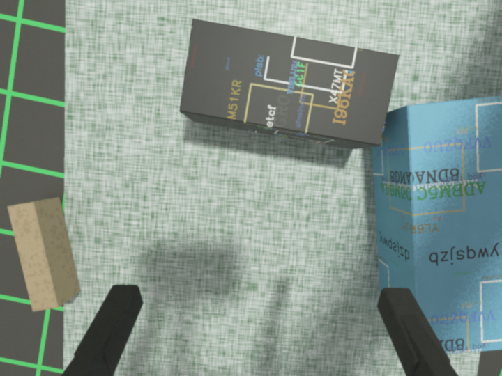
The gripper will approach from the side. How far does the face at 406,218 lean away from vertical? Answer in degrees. 0
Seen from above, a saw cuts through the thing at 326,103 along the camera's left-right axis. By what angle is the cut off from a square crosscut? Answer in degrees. 81
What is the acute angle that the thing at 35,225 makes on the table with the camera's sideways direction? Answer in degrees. 81
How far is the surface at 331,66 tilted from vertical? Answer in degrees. 90
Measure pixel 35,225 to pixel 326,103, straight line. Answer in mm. 216
